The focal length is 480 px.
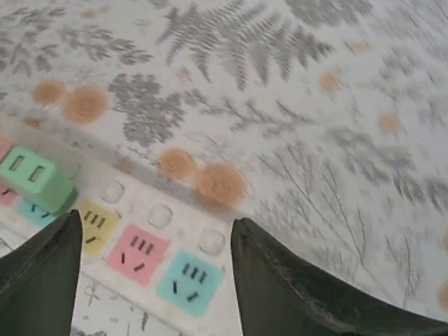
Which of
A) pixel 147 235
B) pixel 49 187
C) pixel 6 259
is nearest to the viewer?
pixel 6 259

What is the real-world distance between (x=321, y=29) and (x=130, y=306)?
0.29 meters

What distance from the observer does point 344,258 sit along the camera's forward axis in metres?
0.35

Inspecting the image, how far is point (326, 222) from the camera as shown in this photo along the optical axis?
361mm

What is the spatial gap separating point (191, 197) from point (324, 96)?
0.14m

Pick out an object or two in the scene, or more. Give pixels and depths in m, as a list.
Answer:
- green plug (39,174): 0.307 m

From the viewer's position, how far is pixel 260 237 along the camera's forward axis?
0.12 meters

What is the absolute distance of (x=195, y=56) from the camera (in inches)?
17.22

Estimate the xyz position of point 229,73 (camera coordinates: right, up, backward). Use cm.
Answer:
(0.4, 8.3, -42.6)

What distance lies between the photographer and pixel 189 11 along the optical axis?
462mm

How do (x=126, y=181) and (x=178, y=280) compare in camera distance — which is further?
(x=126, y=181)

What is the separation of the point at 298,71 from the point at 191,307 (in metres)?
0.22

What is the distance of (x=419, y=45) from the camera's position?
42.4cm

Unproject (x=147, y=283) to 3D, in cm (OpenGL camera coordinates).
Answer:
(-5.2, -7.7, -31.7)

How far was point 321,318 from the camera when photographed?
0.244ft

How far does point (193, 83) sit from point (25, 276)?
0.35m

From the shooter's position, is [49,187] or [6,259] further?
[49,187]

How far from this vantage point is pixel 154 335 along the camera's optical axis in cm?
33.1
